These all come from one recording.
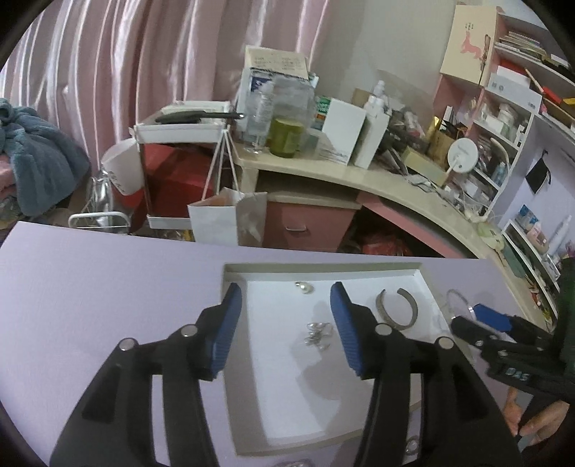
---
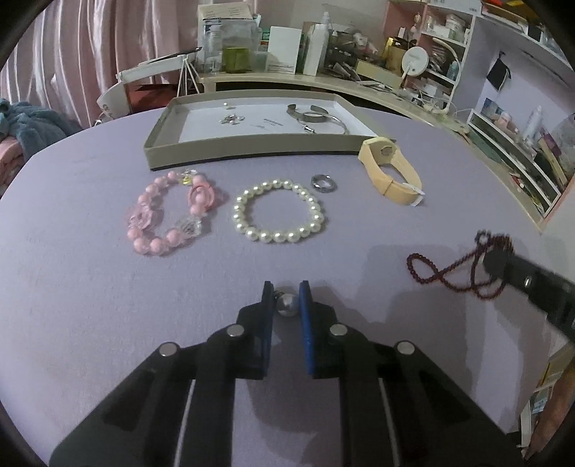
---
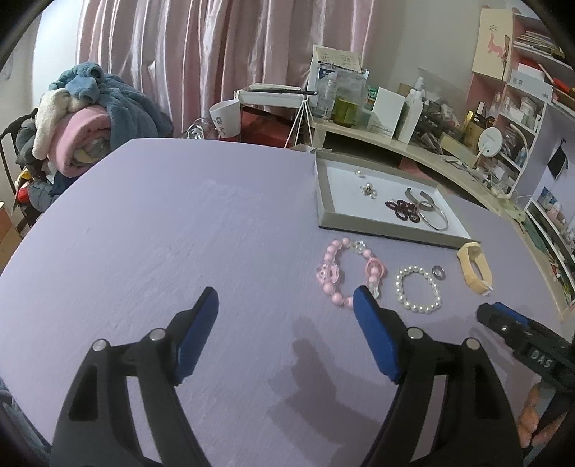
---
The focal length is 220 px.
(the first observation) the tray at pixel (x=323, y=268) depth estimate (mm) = 262
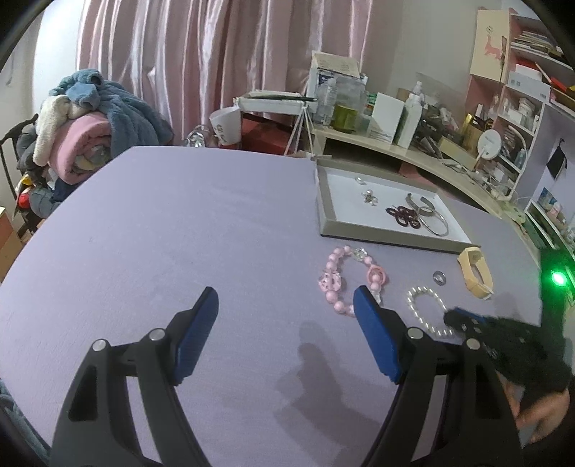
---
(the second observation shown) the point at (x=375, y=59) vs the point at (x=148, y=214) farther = point at (x=375, y=59)
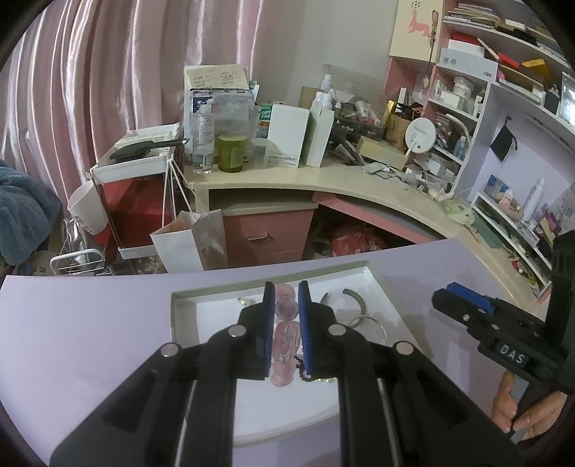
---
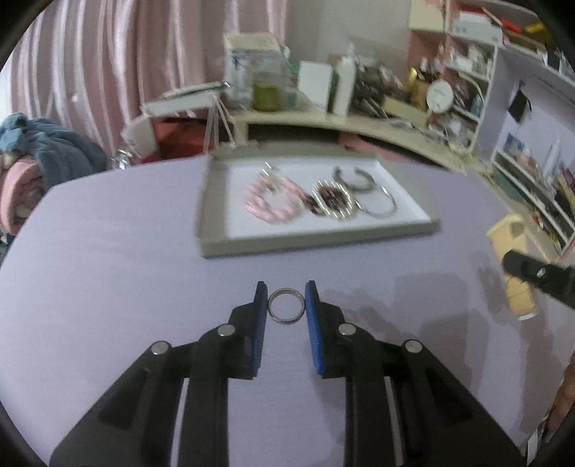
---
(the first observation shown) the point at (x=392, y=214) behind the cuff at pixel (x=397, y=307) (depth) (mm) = 365
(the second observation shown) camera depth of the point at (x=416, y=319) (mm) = 126
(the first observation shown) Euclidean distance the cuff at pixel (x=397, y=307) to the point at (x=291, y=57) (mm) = 708
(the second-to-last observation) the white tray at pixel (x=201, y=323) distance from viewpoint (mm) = 240
